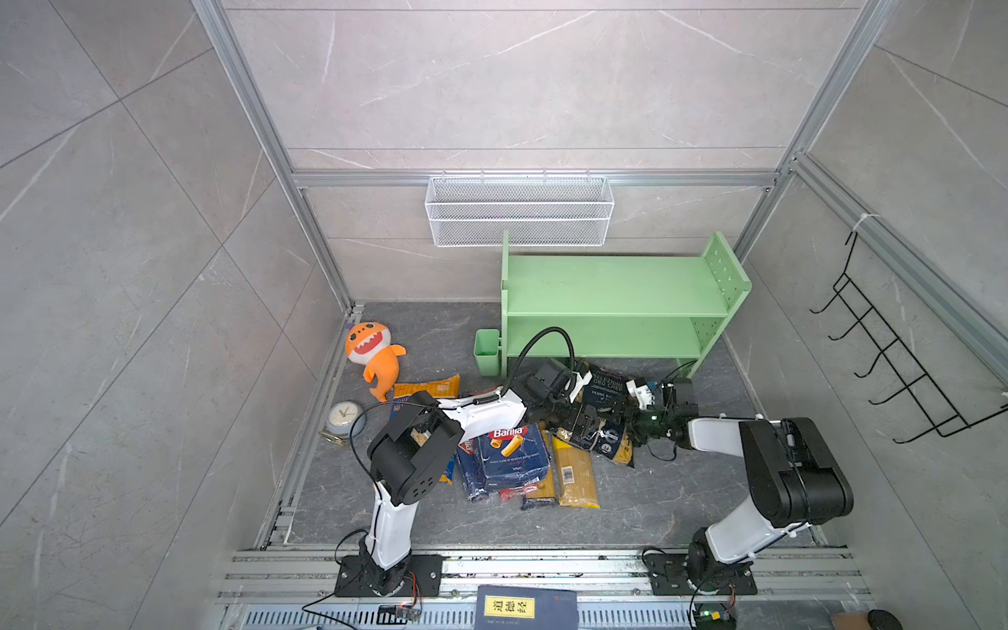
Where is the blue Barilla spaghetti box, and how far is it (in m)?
(475, 489), 0.826 m
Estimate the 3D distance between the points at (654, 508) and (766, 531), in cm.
33.8
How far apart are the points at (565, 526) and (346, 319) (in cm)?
91.8
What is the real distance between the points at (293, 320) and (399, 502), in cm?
66.7
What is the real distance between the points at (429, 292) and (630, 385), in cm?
68.9
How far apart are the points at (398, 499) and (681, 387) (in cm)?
57.5
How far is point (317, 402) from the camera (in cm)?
105.6
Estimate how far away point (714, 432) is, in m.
0.64
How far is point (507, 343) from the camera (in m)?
0.92
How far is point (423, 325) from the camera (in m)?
1.17
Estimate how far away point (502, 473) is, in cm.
77.6
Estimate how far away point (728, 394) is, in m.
1.02
